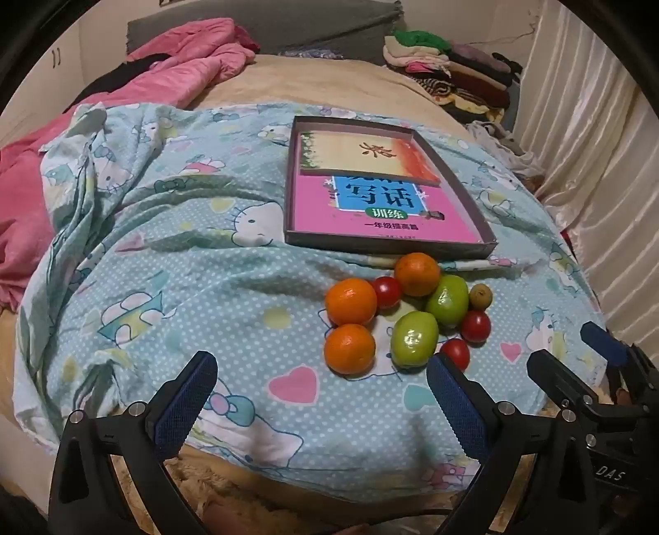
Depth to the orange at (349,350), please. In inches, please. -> 6.7
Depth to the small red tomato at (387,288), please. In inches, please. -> 8.3
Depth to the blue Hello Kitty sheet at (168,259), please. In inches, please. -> 8.4
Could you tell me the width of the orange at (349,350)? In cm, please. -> 3.7
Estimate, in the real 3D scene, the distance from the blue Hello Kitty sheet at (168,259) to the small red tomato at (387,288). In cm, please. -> 20.7
